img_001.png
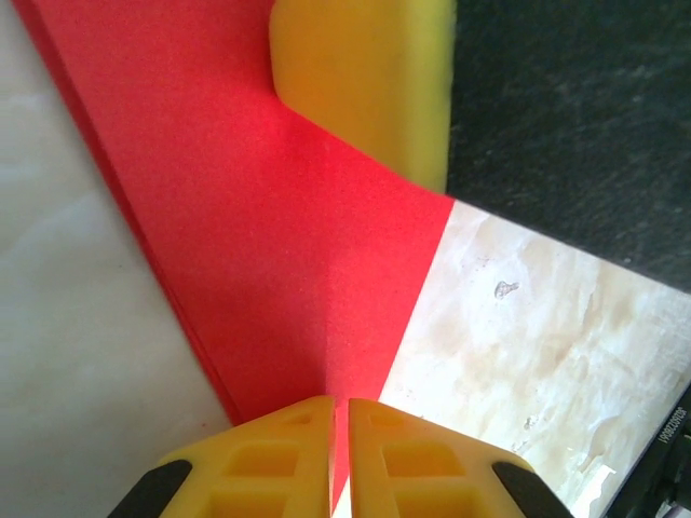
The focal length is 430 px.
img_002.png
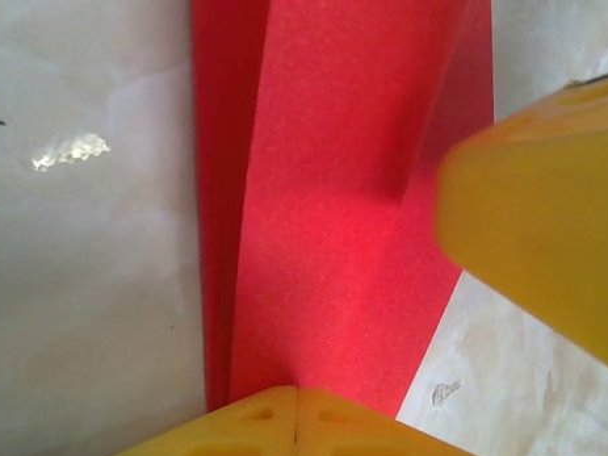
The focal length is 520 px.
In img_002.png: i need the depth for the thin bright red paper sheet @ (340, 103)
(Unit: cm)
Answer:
9.2
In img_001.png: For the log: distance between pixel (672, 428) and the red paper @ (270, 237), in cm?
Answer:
37.9
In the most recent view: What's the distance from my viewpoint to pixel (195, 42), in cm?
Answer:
7.6
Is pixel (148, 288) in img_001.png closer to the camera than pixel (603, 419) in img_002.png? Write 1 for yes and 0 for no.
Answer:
1
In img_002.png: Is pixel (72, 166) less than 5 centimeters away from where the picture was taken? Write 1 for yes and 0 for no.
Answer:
0
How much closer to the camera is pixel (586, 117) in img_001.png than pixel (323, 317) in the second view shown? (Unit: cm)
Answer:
6.0
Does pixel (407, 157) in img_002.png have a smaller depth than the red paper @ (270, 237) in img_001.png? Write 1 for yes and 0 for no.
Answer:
0
